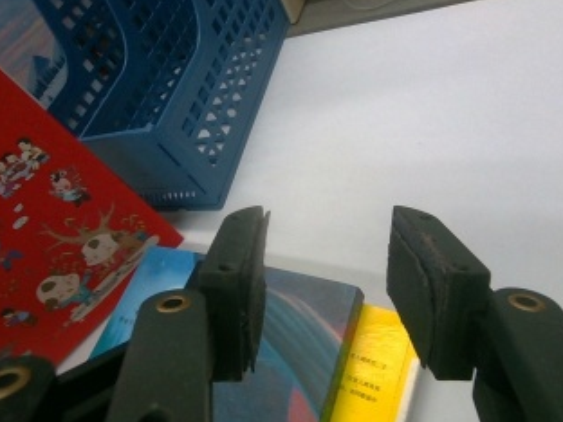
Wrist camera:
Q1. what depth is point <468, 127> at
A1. 27.6 cm

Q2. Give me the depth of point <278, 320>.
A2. 21.5 cm

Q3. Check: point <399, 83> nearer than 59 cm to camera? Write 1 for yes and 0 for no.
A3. 1

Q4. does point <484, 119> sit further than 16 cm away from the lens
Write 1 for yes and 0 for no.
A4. 1

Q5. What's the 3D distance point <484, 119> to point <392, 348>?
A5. 17.7 cm

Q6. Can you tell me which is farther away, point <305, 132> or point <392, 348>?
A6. Point <305, 132>

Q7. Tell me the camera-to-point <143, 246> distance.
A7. 29.9 cm

